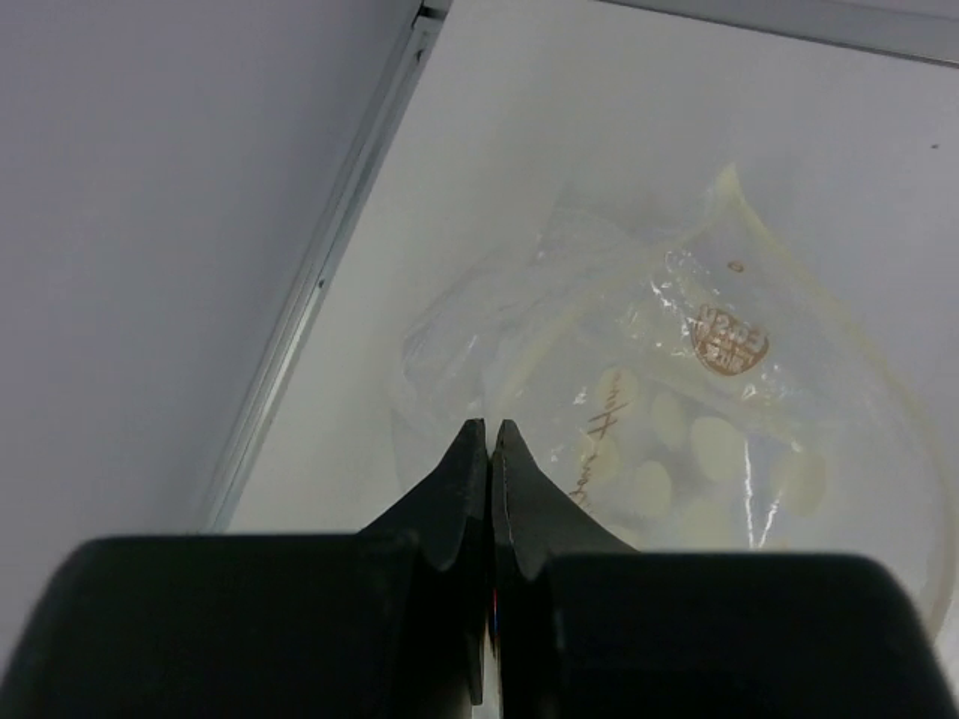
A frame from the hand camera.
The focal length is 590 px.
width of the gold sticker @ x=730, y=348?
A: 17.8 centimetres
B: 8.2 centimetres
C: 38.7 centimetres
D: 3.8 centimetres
D
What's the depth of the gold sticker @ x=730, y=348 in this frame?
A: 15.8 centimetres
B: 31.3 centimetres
B
